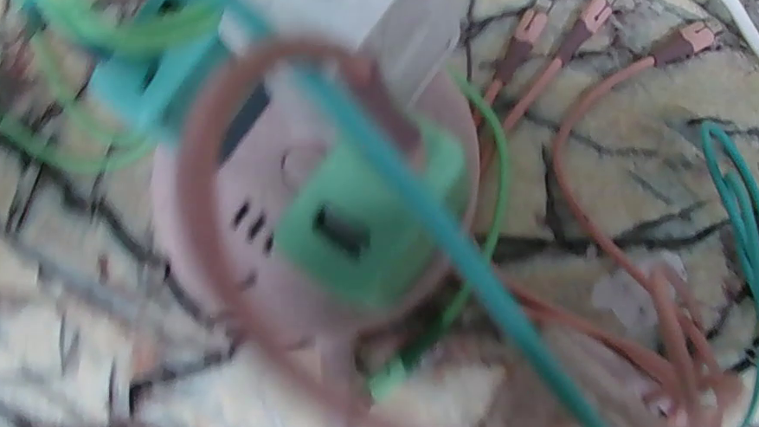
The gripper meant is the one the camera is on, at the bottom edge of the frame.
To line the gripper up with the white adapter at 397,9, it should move 1 centimetre to the right and 5 centimetres up.
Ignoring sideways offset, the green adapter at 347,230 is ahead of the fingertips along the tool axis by 4 centimetres.
